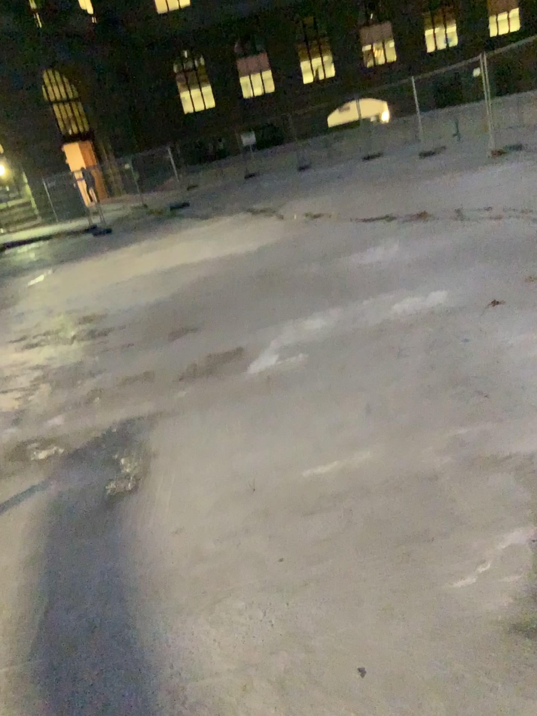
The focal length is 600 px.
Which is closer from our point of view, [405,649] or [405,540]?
[405,649]

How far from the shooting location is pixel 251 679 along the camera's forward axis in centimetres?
177

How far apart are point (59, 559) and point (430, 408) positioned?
6.19 ft

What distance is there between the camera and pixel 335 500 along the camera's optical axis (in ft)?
8.18

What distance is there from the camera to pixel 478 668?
65.1 inches

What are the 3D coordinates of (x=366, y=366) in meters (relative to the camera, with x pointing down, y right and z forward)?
(0.10, 0.64, 3.82)

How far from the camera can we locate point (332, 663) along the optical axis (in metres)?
1.77

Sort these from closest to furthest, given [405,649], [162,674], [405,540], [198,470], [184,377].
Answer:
[405,649] → [162,674] → [405,540] → [198,470] → [184,377]

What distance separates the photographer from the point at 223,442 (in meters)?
3.26

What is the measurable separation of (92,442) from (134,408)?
1.48ft

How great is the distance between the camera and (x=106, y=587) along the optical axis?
7.59 feet

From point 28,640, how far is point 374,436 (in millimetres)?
1701

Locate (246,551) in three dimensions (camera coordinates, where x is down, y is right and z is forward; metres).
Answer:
(0.78, -0.08, 2.32)

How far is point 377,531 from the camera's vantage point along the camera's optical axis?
225cm

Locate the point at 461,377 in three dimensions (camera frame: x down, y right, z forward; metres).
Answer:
(0.15, 1.07, 3.28)

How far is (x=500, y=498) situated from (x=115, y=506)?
1.74 metres

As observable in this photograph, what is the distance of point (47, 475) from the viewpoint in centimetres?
337

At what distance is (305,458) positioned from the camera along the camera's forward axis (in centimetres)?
288

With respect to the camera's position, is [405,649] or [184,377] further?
[184,377]

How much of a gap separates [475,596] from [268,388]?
2.15 meters

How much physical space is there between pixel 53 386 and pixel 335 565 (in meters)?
3.50

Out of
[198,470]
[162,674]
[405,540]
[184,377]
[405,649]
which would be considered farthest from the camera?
[184,377]
